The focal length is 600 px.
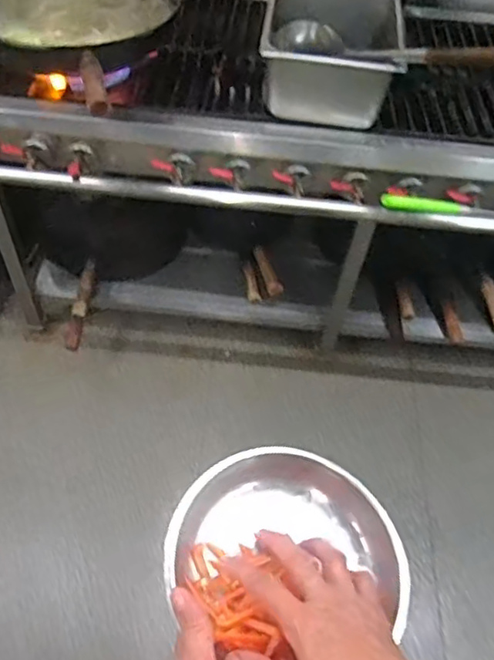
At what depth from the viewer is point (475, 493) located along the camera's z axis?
166.0 centimetres

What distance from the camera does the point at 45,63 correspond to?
1.147 meters

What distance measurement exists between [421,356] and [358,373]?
179mm

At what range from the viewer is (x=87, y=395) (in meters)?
1.662

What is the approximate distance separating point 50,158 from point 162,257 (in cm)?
46.8

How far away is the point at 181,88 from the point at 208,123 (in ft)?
0.298

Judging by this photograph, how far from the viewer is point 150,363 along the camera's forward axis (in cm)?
170.9

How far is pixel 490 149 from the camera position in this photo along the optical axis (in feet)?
3.832

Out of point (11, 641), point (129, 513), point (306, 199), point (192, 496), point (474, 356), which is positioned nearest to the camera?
point (192, 496)

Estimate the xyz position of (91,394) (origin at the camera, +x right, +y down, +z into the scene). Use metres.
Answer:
(-0.429, 0.175, 1.661)

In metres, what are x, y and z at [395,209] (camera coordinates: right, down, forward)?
(0.287, -0.234, 1.161)

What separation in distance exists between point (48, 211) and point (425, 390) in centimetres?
112.1

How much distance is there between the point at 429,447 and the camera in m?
1.691

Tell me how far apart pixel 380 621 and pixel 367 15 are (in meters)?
1.117

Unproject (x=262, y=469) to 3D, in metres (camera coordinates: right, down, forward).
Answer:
(0.014, 0.133, 0.584)

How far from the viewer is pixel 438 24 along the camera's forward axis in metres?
1.395

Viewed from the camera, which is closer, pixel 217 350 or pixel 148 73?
pixel 148 73

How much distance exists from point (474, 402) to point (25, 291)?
125.4 centimetres

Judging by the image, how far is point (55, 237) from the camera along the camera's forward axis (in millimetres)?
1497

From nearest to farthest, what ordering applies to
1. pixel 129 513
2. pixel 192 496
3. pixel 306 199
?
1. pixel 192 496
2. pixel 306 199
3. pixel 129 513

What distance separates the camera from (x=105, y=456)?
1.636 m

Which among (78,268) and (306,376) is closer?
(78,268)

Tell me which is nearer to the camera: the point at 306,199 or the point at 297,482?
the point at 297,482
